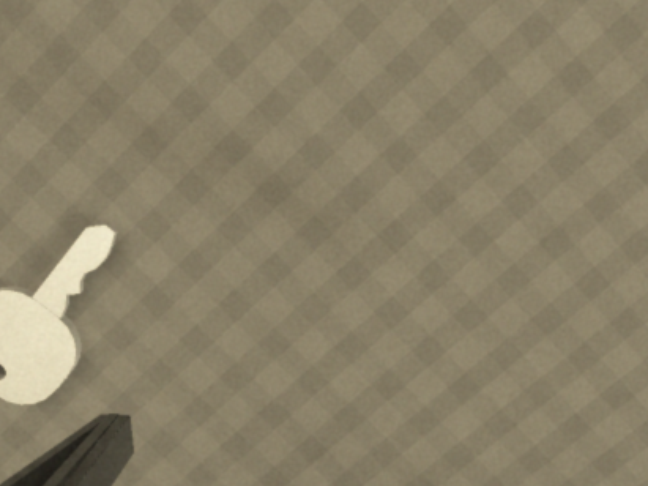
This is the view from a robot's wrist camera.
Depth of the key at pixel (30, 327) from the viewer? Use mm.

Roughly 158 mm from the viewpoint.

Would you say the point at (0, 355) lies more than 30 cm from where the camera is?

Nope

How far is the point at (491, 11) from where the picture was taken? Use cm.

13.6 cm.

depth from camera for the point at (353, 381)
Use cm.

Close to 15.7 cm.

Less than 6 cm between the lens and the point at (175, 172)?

Nope

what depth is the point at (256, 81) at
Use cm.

14.4 cm, roughly.

